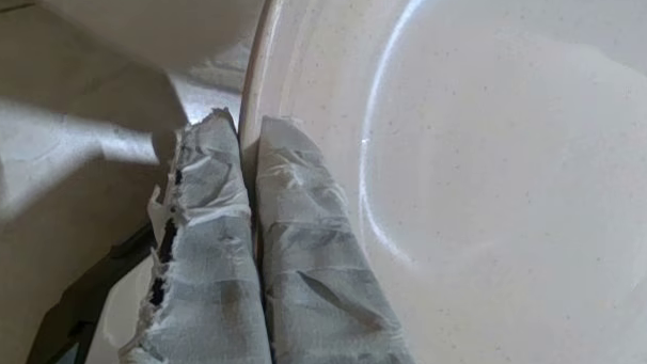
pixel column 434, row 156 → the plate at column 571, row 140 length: 3.9cm
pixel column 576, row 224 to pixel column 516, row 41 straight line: 5.1cm
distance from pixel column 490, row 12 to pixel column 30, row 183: 53.4cm
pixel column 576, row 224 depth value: 19.4cm
